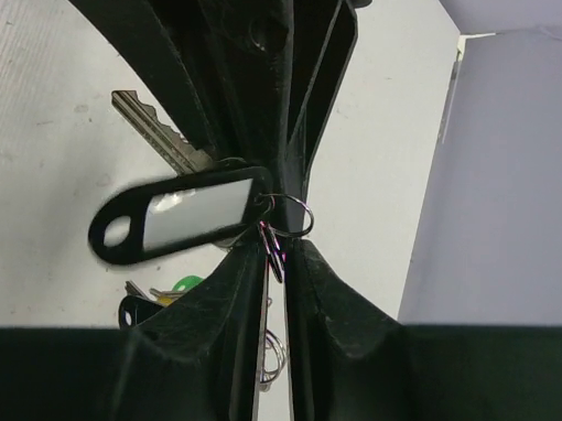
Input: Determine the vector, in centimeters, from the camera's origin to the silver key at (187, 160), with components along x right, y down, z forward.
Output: (-2.6, -0.8, 13.3)
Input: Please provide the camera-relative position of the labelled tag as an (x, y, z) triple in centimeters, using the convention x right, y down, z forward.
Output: (-2.9, 0.7, 11.9)
